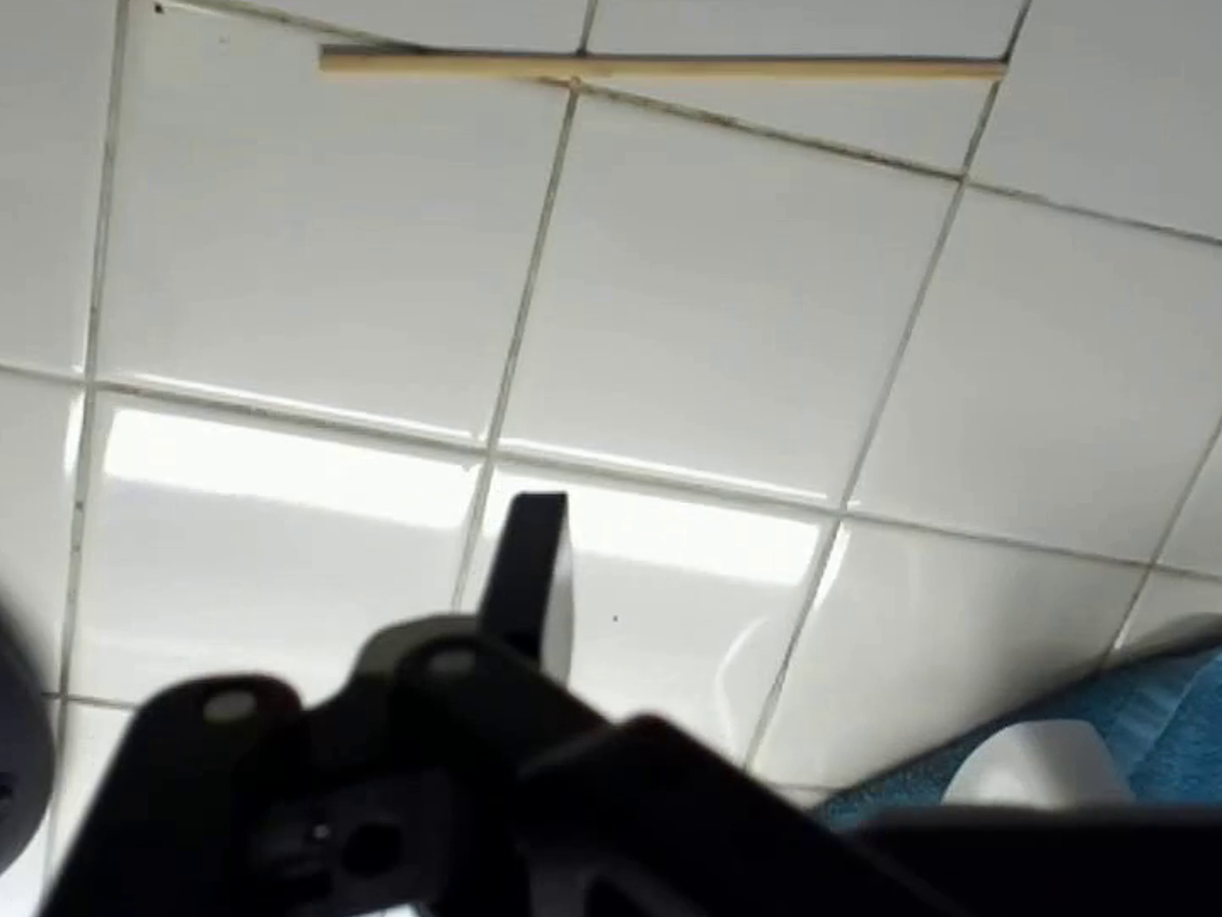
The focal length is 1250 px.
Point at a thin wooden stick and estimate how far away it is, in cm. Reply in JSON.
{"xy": [668, 67], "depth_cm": 32.5}
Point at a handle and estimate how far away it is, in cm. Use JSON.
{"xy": [1042, 764], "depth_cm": 36.5}
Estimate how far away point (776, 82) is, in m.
0.33
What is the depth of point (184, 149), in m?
0.32
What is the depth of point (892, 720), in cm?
43.1
